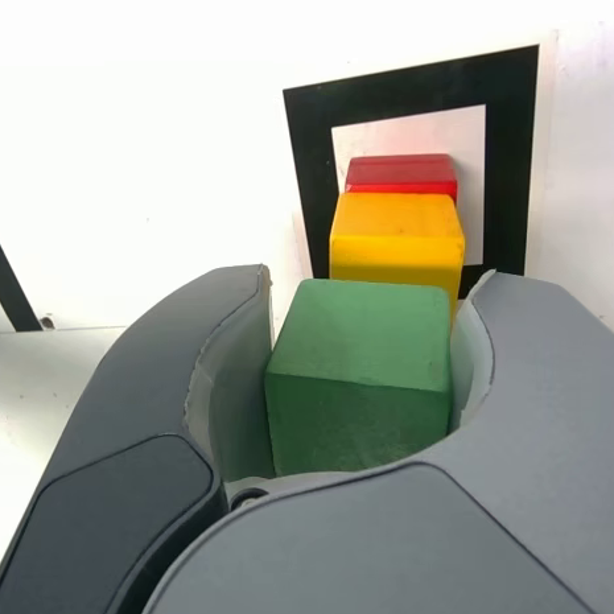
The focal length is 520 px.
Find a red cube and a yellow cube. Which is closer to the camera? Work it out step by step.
Red cube: at (412, 172), depth ≈ 19.4 cm
Yellow cube: at (398, 238), depth ≈ 15.4 cm
Depths: 15.4 < 19.4
Answer: yellow cube
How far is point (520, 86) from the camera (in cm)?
19.5
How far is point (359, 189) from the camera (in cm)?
18.7
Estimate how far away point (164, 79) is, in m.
0.219
